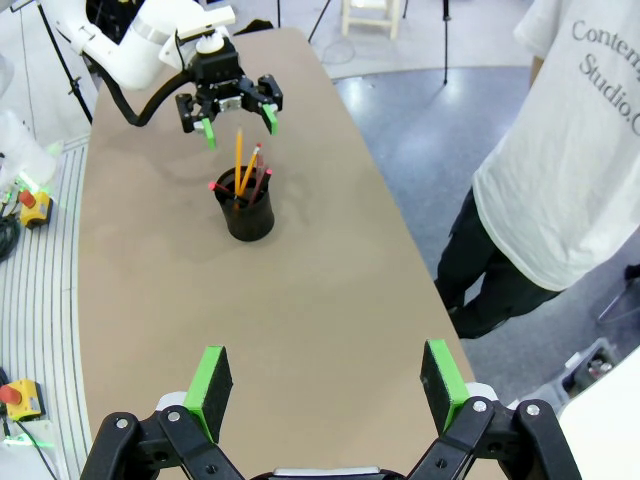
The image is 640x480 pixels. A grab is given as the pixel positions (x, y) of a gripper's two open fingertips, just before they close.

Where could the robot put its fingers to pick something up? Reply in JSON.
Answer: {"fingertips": [[231, 179], [272, 200]]}

